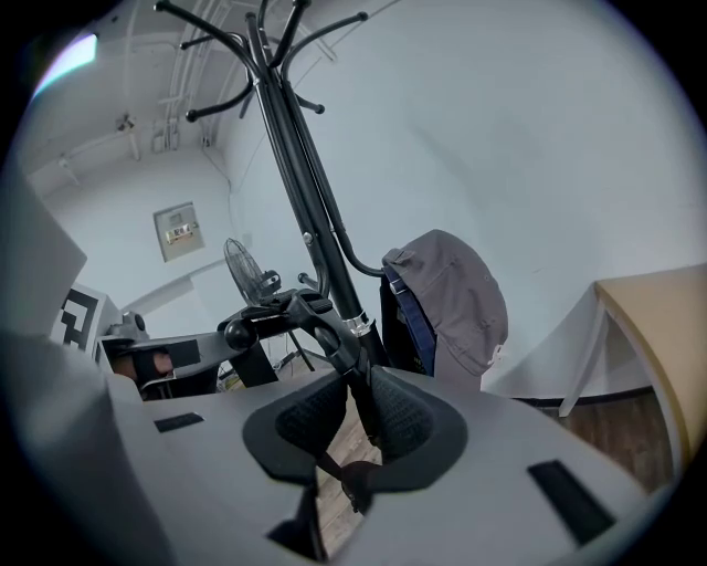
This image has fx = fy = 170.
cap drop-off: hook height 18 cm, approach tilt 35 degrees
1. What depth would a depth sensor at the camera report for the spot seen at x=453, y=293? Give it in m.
0.174
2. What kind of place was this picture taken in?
It was taken indoors, in a room with pale walls and a wood-look floor.
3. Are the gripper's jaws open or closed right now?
The gripper's jaws are open, with a gap between them.
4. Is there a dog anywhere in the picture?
No, there isn't.
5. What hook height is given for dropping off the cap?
The hook height given is 18 cm.
